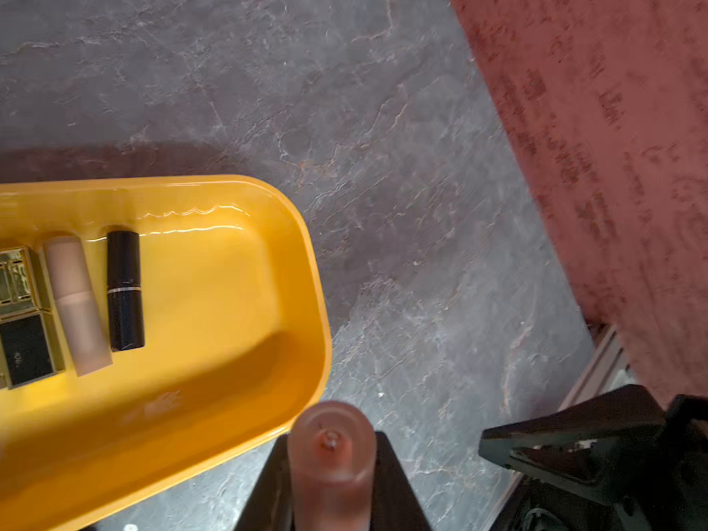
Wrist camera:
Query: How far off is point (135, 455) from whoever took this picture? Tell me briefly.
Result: It's about 204 millimetres away.
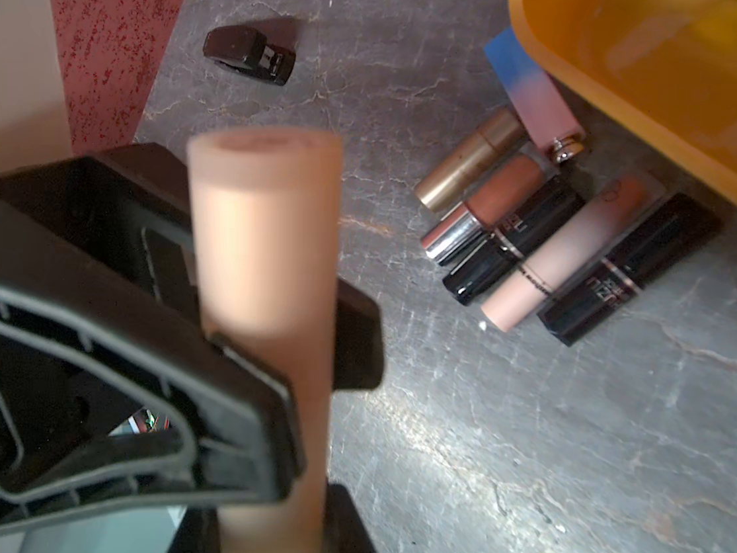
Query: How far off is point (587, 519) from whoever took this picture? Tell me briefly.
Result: It's about 243 millimetres away.
